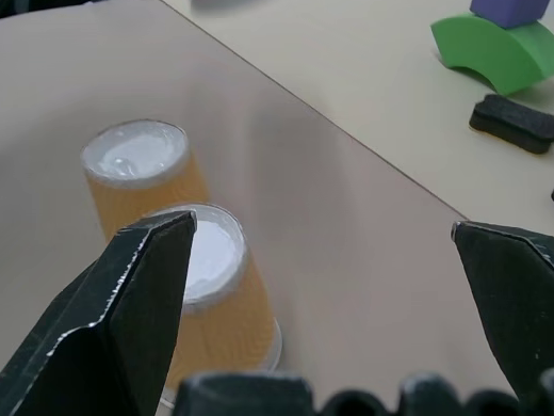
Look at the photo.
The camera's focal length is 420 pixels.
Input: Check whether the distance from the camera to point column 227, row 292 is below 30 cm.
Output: yes
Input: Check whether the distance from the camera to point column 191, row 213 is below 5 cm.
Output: no
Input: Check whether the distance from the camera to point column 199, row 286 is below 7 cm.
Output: no
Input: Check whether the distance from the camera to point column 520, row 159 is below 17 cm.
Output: no
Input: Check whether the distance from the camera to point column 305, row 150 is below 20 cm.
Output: no
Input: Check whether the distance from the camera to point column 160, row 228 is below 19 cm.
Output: yes
